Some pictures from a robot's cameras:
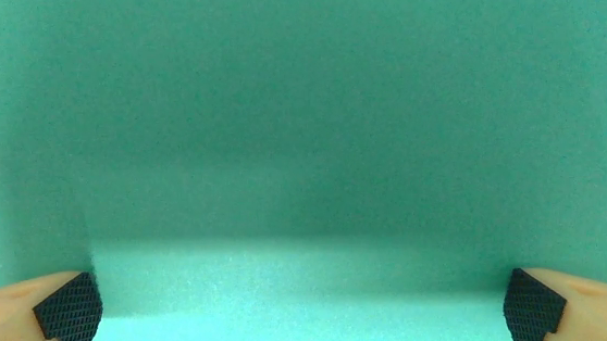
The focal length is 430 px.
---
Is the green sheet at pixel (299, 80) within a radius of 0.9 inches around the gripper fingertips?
no
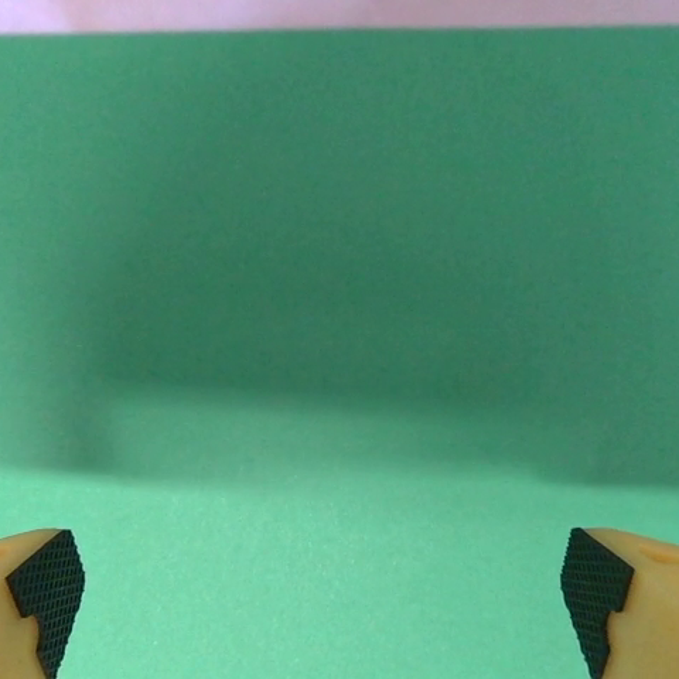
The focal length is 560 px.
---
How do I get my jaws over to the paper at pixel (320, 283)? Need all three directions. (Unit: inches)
0.0 inches to the left, 1.5 inches up and 1.1 inches forward, relative to the hand.
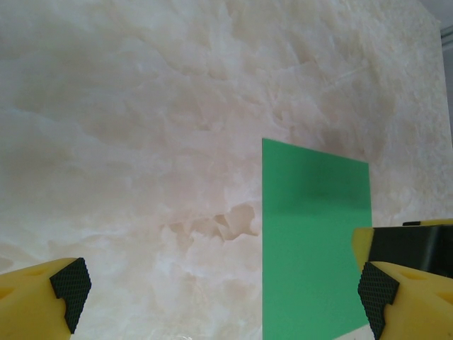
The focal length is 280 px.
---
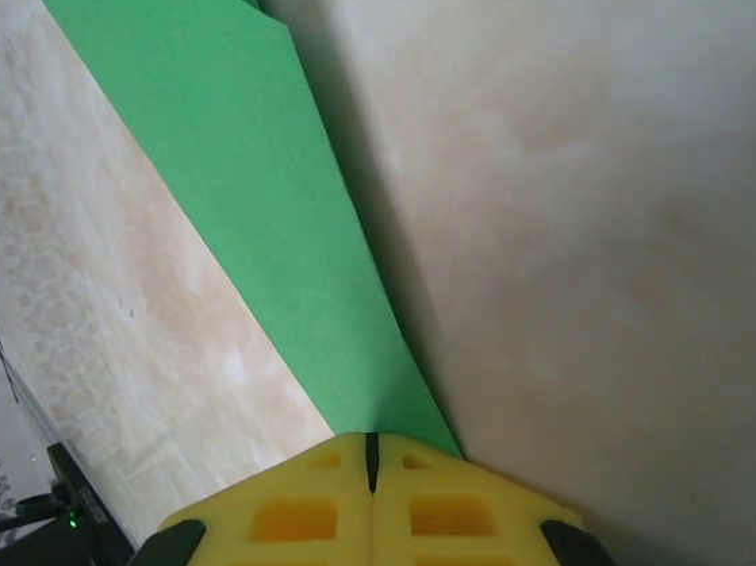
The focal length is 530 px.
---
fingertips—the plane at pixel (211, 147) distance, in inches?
My estimate: 2.5 inches.
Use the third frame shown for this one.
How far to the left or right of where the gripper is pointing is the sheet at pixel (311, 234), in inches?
Best guess: 3.4 inches to the right.
